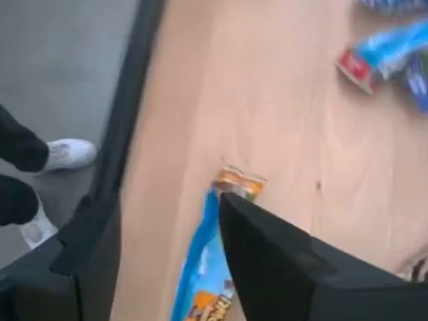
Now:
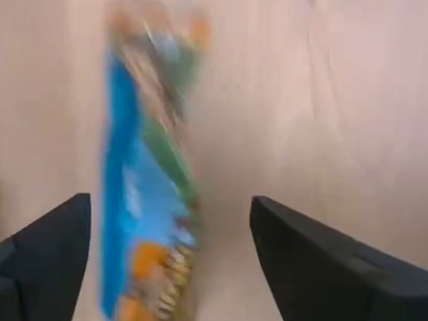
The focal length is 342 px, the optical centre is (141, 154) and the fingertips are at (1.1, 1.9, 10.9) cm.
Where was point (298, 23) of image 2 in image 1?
[308, 199]
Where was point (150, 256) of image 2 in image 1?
[205, 299]
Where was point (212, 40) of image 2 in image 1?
[262, 194]
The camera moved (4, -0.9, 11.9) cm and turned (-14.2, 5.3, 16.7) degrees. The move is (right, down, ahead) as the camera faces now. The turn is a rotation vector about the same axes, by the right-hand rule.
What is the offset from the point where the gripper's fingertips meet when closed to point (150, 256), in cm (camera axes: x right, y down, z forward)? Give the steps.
In image 1: (205, 299)
Lens distortion: small
Corrected for the turn = (205, 299) rotated by (14.2, -5.3, -16.7) degrees = (194, 189)
Shift in y = 189 - 256 = -67 px
Pixels from centre = 189 - 154 = 35 px
Depth = (focal length * move down - pixels from centre * move ahead) / shift = (342 * (-0.9) - 35 * 11.9) / (-67) = (-307.8 - 416.5) / (-67) = -724.3 / (-67) = 10.8 cm
Right of the camera = (x - centre x) * depth / focal length = (150 - 141) * 10.8 / 342 = 0.3 cm
Down from the camera = (y - centre y) * depth / focal length = (256 - 154) * 10.8 / 342 = 3.2 cm
From the fingertips = (right, down, depth) - fingertips = (0.3, 3.2, 10.8) - (1.1, 1.9, 10.9) = (-0.8, 1.3, -0.1) cm
Between the fingers? maybe
